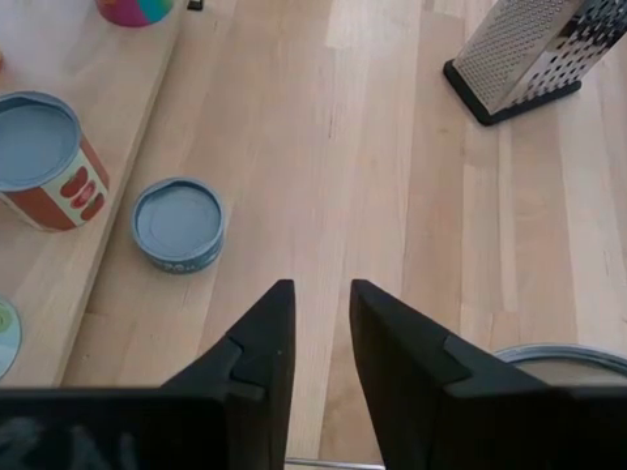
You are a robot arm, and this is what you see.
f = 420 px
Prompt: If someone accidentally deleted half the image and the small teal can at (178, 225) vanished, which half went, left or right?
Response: left

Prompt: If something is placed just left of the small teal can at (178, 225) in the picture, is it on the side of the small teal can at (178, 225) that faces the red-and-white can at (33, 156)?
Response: yes

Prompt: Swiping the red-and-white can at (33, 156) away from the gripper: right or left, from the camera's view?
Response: left

